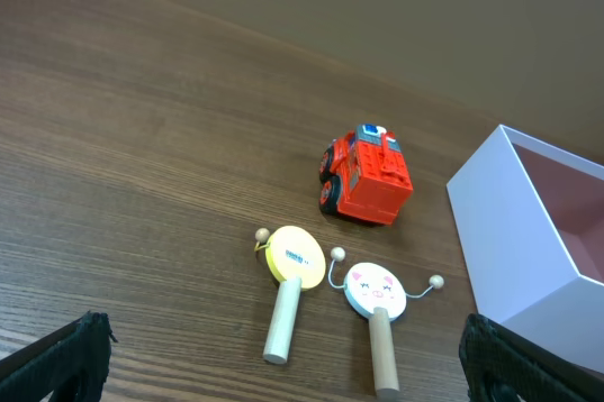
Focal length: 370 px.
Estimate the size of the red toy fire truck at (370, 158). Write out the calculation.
Actual span ≈ 8.6 cm
Edge pixels: (358, 219), (377, 125)
Apparent span = √((377 − 358)² + (219 − 125)²) = 96 px
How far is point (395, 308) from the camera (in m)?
0.28
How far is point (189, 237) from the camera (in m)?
0.27
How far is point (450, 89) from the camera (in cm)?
61.6
